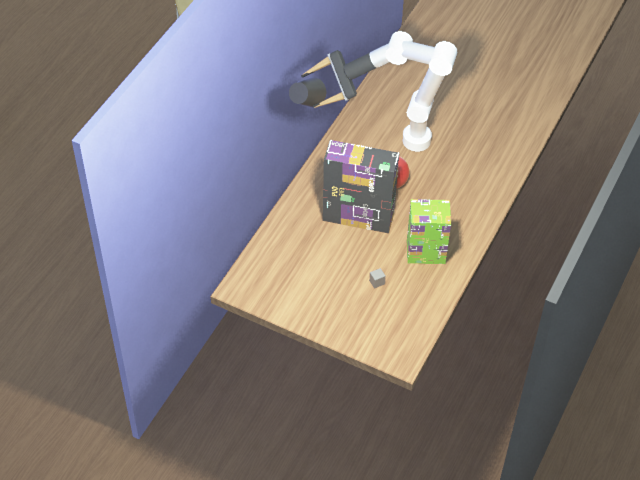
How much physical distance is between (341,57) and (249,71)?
0.35 m

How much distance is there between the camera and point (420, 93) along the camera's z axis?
3034 millimetres

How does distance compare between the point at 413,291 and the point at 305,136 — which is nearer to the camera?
the point at 413,291

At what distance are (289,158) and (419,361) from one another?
1.28 metres

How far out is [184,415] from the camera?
3.69m

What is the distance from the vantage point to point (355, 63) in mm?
3076

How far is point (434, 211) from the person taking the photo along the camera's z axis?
285.4cm

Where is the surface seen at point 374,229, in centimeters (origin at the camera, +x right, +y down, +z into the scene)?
(12.8, -2.5, 300.5)

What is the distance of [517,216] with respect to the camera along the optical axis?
4.17 metres

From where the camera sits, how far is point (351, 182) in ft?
9.50

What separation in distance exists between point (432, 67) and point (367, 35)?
1.25 meters

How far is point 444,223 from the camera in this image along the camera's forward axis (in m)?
2.83

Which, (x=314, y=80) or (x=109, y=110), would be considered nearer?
(x=109, y=110)

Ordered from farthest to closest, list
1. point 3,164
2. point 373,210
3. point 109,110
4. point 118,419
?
point 3,164
point 118,419
point 373,210
point 109,110

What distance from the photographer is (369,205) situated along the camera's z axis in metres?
2.94

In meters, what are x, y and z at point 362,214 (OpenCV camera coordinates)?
(0.099, -0.059, 2.973)

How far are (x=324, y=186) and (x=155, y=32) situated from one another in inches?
77.61
